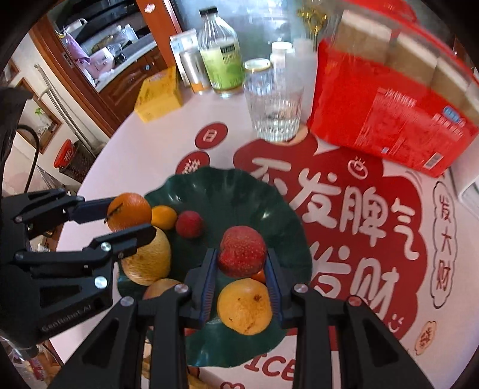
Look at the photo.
**Ignore everything else; how wide is the red fruit seen at 242,257? Answer in metres.**
Just about 0.028m.

**What's the depth to the red fruit seen at 242,257? Answer in metres.**
The red fruit seen at 242,257 sits about 0.105m away.

**Based on this photo, what's the distance between the yellow fruit seen at 150,264 and the red fruit seen at 242,257? Answer in metres.**
Roughly 0.117m in a straight line.

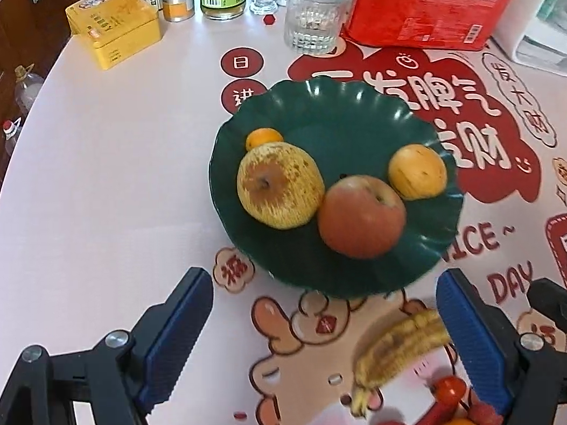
**Ignore everything else; how wide is the red apple? Answer in metres.**
Just about 0.066m.

**What's the depth to the red apple? Answer in metres.**
The red apple sits about 0.242m away.

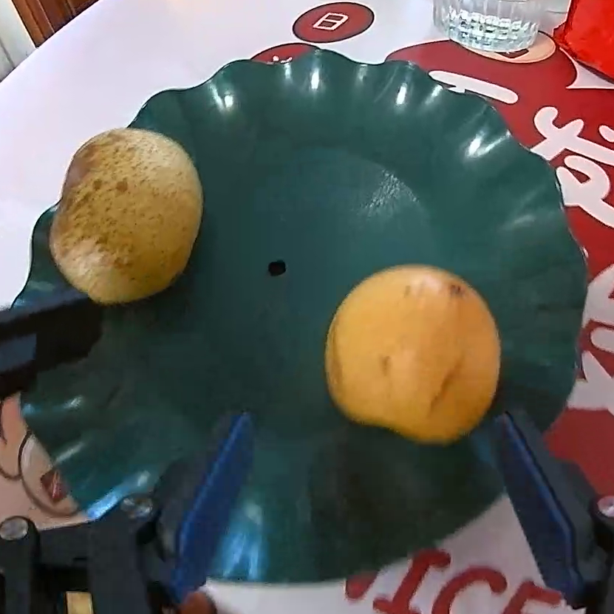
**Ignore everything else; how wide is the round yellow-orange fruit seen at 410,337? Answer in metres.**
Just about 0.051m.

**What's the depth to the round yellow-orange fruit seen at 410,337? Answer in metres.**
The round yellow-orange fruit seen at 410,337 sits about 0.120m away.

